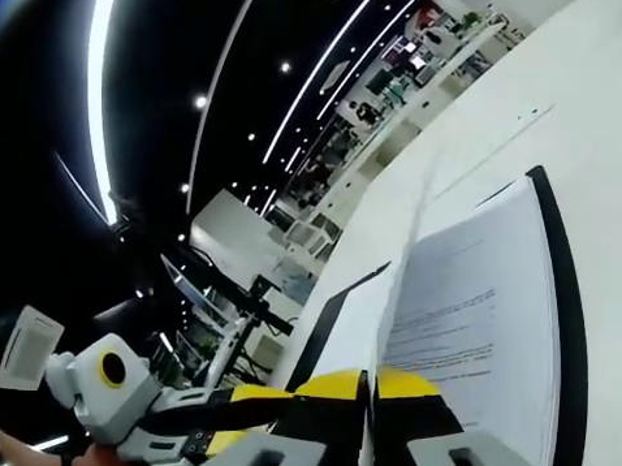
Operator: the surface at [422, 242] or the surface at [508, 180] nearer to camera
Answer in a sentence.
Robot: The surface at [508, 180] is nearer.
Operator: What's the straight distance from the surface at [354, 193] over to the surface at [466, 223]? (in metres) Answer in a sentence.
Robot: They're about 2.53 metres apart.
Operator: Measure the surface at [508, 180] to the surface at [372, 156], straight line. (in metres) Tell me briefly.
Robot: Best guess: 2.89 metres.
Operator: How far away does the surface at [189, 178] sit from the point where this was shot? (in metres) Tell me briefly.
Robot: 3.96 metres, roughly.
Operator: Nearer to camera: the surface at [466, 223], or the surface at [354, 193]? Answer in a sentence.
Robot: The surface at [466, 223] is the nearer one.
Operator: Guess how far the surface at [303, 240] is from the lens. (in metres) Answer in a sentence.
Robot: The camera is 3.59 metres from the surface at [303, 240].
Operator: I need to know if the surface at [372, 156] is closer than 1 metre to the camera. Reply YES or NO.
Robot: NO
